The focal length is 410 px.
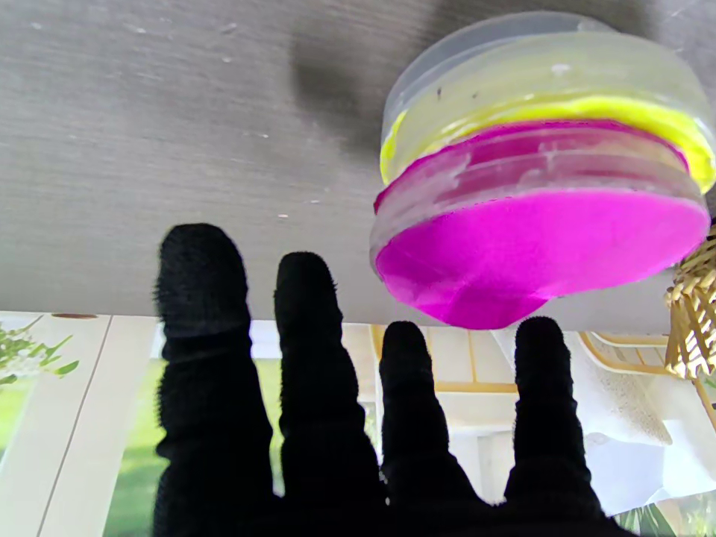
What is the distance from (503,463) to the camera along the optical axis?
1.407ft

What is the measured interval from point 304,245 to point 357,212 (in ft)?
0.164

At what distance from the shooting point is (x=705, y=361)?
18.3 centimetres

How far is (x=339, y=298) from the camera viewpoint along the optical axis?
13.45 inches

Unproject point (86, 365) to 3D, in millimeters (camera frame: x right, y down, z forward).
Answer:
(-239, 86, 393)

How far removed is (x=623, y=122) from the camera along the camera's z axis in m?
0.080

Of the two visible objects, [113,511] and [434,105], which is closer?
[434,105]

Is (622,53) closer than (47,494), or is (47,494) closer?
(622,53)

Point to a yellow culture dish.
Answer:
(553, 104)

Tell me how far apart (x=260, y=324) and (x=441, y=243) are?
1.168ft

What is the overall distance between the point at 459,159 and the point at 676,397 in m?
0.695

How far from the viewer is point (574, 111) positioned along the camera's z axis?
7.9cm

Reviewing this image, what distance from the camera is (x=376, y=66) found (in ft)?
0.386

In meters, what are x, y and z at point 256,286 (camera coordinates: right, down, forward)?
(-0.073, 0.013, 0.311)

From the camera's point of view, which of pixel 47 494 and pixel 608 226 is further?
pixel 47 494

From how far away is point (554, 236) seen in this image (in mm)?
88

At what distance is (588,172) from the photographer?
7.3cm

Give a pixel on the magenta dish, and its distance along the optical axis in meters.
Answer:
(538, 246), 0.092 meters

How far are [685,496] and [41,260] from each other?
759 mm
